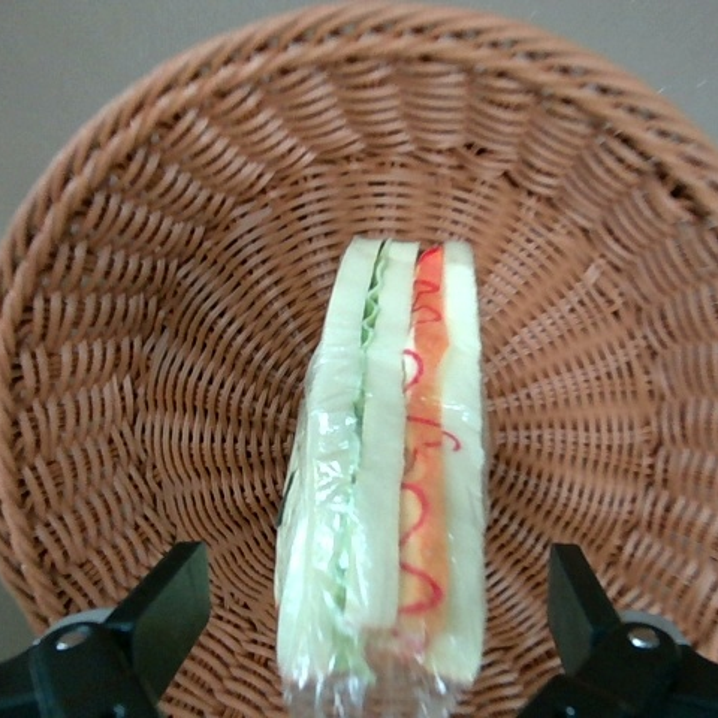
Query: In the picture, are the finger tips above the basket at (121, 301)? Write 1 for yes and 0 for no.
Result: 0
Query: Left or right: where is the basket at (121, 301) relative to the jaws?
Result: left
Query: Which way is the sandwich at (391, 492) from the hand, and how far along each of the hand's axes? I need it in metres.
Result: right: 0.003; up: 0.022; back: 0.011
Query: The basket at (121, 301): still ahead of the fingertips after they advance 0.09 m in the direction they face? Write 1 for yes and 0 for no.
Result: 0
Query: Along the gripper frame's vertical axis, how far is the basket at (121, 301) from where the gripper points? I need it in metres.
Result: up: 0.067
